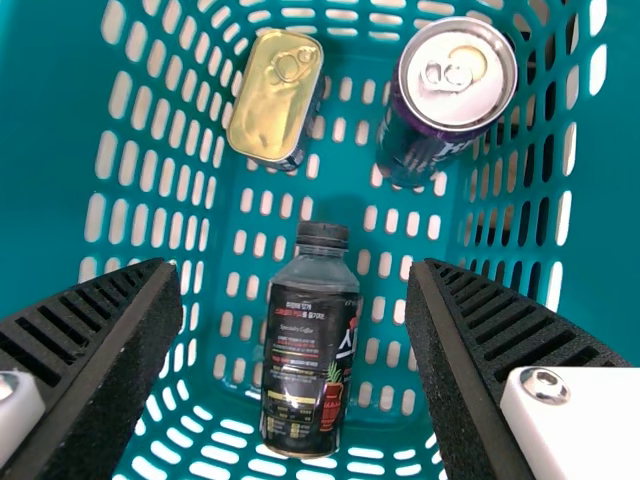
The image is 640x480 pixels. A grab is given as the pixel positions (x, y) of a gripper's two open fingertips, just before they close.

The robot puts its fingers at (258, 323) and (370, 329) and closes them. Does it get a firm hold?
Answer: Yes

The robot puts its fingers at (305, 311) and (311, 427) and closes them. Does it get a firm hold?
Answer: No

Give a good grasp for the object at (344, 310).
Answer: [[256, 325], [371, 338]]

